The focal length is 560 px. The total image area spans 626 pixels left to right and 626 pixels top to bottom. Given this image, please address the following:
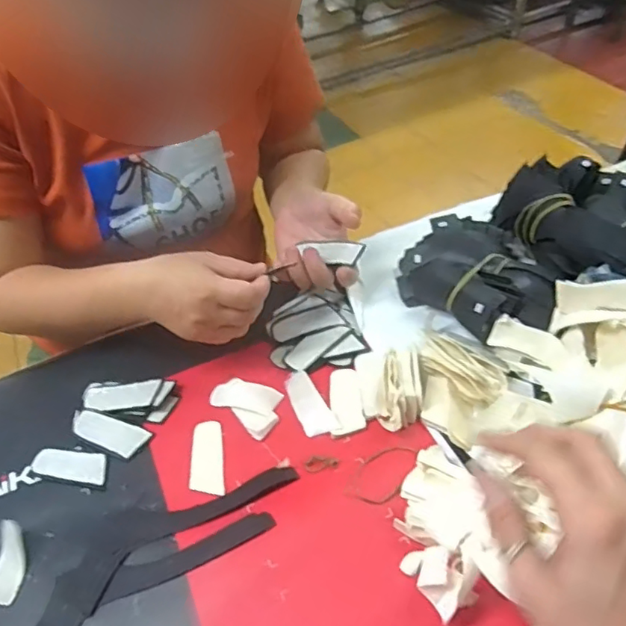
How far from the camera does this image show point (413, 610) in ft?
1.262

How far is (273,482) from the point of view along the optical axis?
1.477 ft

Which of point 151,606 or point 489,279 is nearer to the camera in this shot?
point 151,606

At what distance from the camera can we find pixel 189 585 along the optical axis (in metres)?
0.394

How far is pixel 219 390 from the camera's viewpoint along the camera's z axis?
0.514 meters

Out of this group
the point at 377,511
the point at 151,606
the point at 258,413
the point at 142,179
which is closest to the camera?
the point at 151,606

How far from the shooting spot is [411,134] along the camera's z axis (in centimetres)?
218.2

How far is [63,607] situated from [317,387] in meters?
0.263

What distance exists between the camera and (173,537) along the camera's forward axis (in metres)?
0.423

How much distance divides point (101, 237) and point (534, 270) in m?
0.415

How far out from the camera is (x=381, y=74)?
2500 millimetres

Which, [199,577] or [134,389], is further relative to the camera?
[134,389]

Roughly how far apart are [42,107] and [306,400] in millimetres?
354

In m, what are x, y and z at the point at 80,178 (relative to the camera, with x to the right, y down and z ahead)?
(-0.229, -0.132, 0.538)

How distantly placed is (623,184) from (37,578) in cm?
64.6

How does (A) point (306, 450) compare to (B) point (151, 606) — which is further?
(A) point (306, 450)

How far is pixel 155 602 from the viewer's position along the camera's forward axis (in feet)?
1.277

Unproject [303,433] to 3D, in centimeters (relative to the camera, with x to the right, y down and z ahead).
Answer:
(-0.9, 10.4, 48.2)

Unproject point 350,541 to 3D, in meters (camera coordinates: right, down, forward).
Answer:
(0.027, 0.170, 0.418)

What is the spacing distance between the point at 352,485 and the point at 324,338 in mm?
148

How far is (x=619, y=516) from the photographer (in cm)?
25.5

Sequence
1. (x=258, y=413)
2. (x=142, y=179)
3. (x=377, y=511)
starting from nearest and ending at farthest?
1. (x=377, y=511)
2. (x=258, y=413)
3. (x=142, y=179)

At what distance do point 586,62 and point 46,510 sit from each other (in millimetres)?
2764
